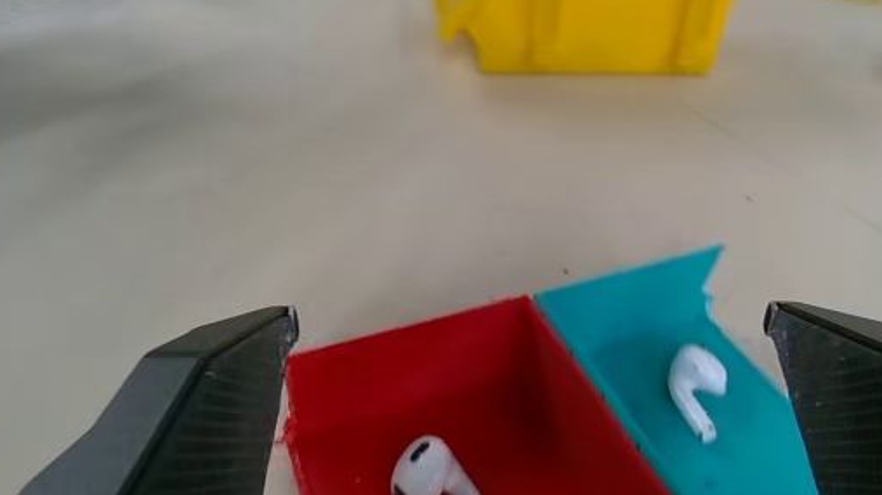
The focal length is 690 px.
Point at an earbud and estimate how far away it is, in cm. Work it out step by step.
Pixel: (697, 370)
Edge pixels: (689, 423), (704, 349)
Span in the image = sqrt((704 - 689)^2 + (423 - 349)^2) = 76 px
Real span: about 2.6 cm
Depth = focal length * real span / span in the image = 690 * 2.6 / 76 = 23.6 cm
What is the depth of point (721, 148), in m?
0.399
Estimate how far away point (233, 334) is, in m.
0.083
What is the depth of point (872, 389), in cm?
7.6
